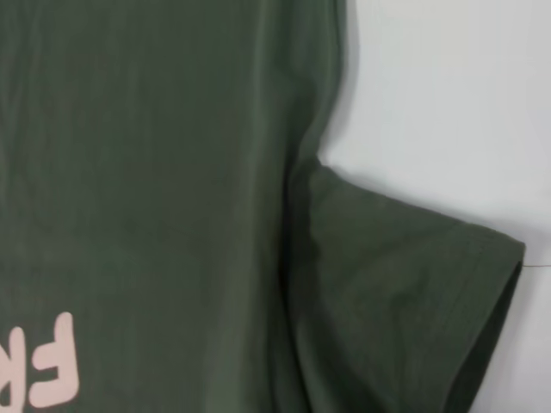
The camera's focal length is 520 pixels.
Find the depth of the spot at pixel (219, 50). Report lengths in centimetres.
The z-distance from the camera to the spot at pixel (219, 50) is 28.2 centimetres.
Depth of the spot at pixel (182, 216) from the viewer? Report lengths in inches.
The spot at pixel (182, 216) appears at a camera distance of 10.5 inches.
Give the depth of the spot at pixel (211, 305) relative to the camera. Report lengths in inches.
Looking through the camera, the spot at pixel (211, 305) is about 9.8 inches away.
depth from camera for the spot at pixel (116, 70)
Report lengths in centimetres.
The distance between the lens and the spot at pixel (116, 70) is 31.3 centimetres.
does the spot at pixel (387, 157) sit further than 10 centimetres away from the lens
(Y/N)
Y
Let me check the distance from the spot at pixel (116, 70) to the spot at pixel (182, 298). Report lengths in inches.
The spot at pixel (116, 70) and the spot at pixel (182, 298) sit about 5.8 inches from each other.
